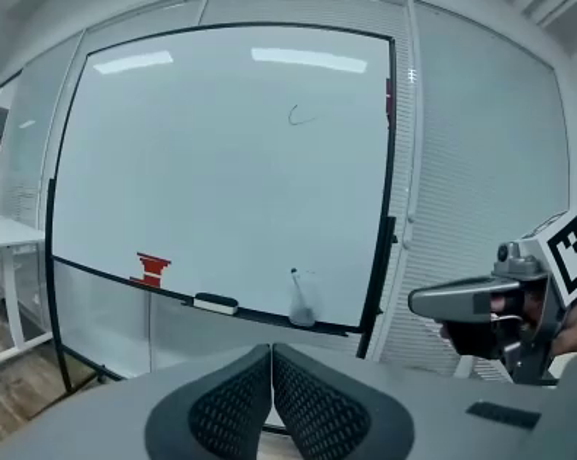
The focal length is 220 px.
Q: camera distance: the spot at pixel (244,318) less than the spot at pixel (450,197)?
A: yes
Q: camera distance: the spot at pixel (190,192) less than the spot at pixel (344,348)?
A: yes
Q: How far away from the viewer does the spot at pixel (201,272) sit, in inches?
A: 23.2
